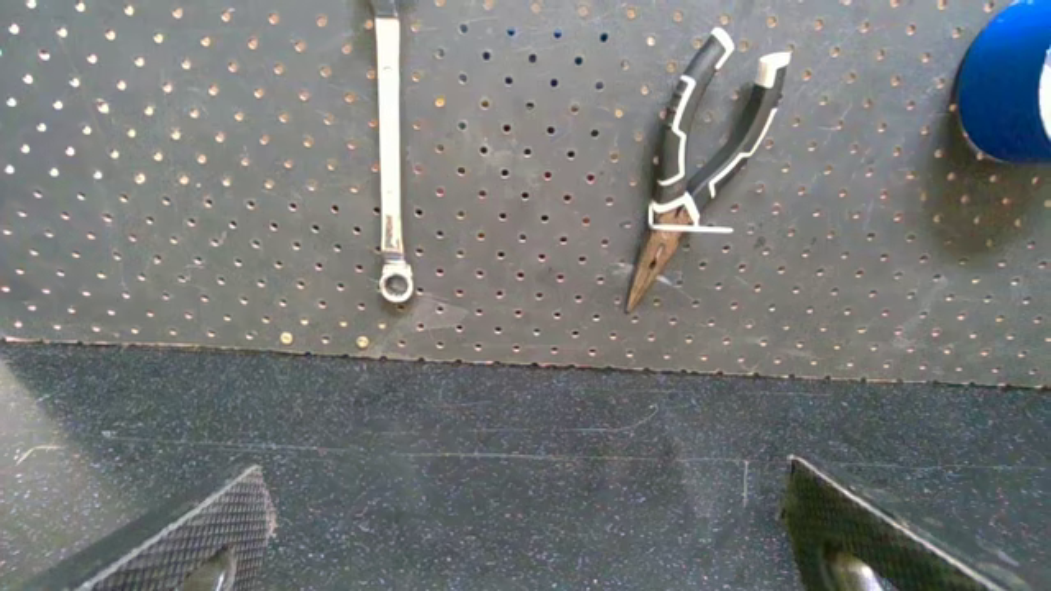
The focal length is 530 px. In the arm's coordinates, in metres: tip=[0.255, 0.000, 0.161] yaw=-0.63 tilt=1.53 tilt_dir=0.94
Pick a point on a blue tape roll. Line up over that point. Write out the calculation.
Blue tape roll: at (1005, 71)
Spot straight below the gripper: below the picture
Gap right in the picture ≈ 0.240 m
Gap up in the picture ≈ 0.254 m
Picture right, in the arm's axes = (cos(yaw), sin(yaw)) = (cos(-0.63), sin(-0.63)) = (0.808, -0.589)
Picture up, in the arm's axes = (-sin(yaw), cos(yaw)) = (0.589, 0.808)
Move = gap right × picture right + gap up × picture up = 0.240 × (0.808, -0.589) + 0.254 × (0.589, 0.808) = (0.344, 0.064) m
New position = tip + move = (0.255, 0.000) + (0.344, 0.064) = (0.599, 0.064) m
Length of the move = √(0.344² + 0.064²) = 0.350 m
Lined up before moving (within 0.02 m)? 0.350 ≥ 0.02, so no
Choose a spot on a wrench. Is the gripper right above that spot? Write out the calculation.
Wrench: at (396, 278)
Spot straight below the gripper: below the picture
Gap right in the picture ≈ -0.087 m
Gap up in the picture ≈ 0.236 m
Picture right, in the arm's axes = (cos(yaw), sin(yaw)) = (cos(-0.63), sin(-0.63)) = (0.808, -0.589)
Picture up, in the arm's axes = (-sin(yaw), cos(yaw)) = (0.589, 0.808)
Move = gap right × picture right + gap up × picture up = -0.087 × (0.808, -0.589) + 0.236 × (0.589, 0.808) = (0.069, 0.242) m
New position = tip + move = (0.255, 0.000) + (0.069, 0.242) = (0.324, 0.242) m
Length of the move = √(0.069² + 0.242²) = 0.252 m
Lined up (within 0.02 m)? 0.252 ≥ 0.02, so no
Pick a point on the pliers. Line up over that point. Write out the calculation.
Pliers: at (674, 215)
Spot straight below the gripper: below the picture
Gap right in the picture ≈ 0.081 m
Gap up in the picture ≈ 0.241 m
Picture right, in the arm's axes = (cos(yaw), sin(yaw)) = (cos(-0.63), sin(-0.63)) = (0.808, -0.589)
Picture up, in the arm's axes = (-sin(yaw), cos(yaw)) = (0.589, 0.808)
Move = gap right × picture right + gap up × picture up = 0.081 × (0.808, -0.589) + 0.241 × (0.589, 0.808) = (0.207, 0.147) m
New position = tip + move = (0.255, 0.000) + (0.207, 0.147) = (0.462, 0.147) m
Length of the move = √(0.207² + 0.147²) = 0.254 m
Lined up before moving (within 0.02 m)? 0.254 ≥ 0.02, so no
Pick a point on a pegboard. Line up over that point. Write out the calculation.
Pegboard: at (191, 164)
Spot straight below the gripper: below the picture
Gap right in the picture ≈ -0.210 m
Gap up in the picture ≈ 0.238 m
Picture right, in the arm's axes = (cos(yaw), sin(yaw)) = (cos(-0.63), sin(-0.63)) = (0.808, -0.589)
Picture up, in the arm's axes = (-sin(yaw), cos(yaw)) = (0.589, 0.808)
Move = gap right × picture right + gap up × picture up = -0.210 × (0.808, -0.589) + 0.238 × (0.589, 0.808) = (-0.029, 0.316) m
New position = tip + move = (0.255, 0.000) + (-0.029, 0.316) = (0.226, 0.316) m
Length of the move = √((-0.029)² + 0.316²) = 0.317 m
Lined up before moving (within 0.02 m)? 0.317 ≥ 0.02, so no
